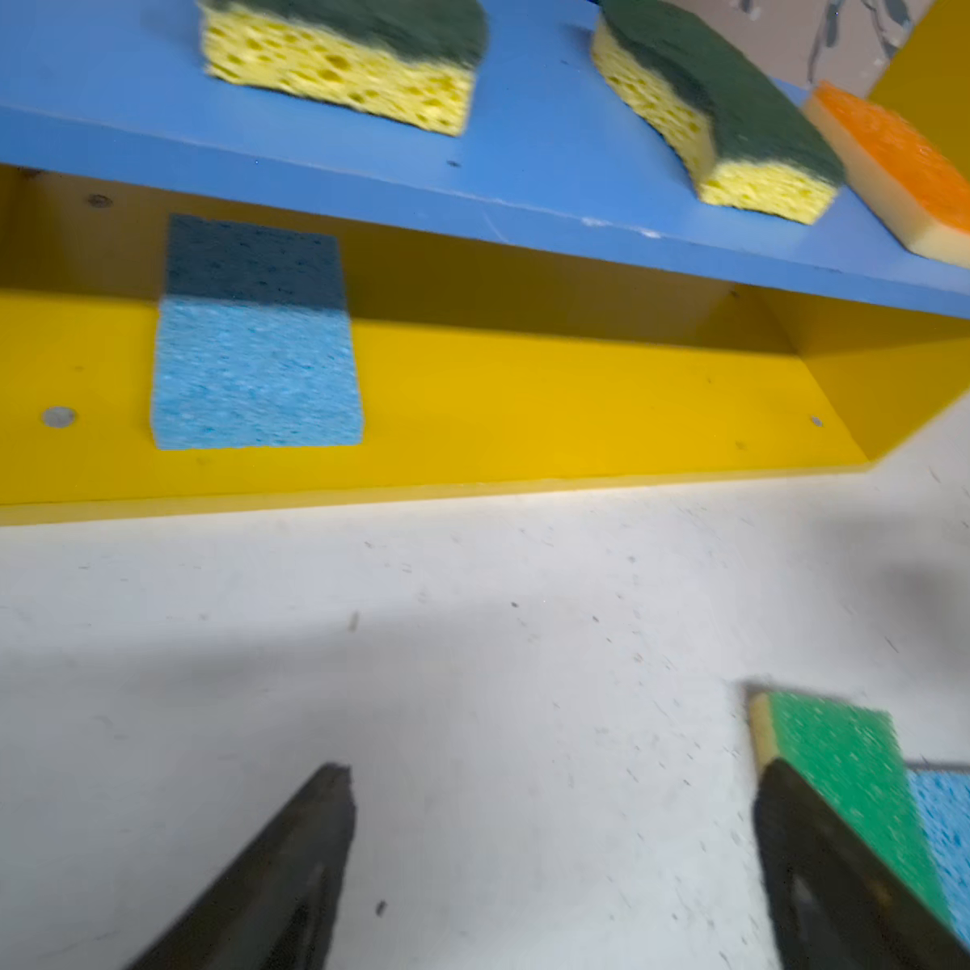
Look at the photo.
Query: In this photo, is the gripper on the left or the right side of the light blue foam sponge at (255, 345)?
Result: Right.
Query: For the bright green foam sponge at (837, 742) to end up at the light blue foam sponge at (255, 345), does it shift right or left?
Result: Left.
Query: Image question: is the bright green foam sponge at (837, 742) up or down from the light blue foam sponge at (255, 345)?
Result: Down.
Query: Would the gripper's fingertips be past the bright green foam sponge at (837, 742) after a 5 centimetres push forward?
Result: No.
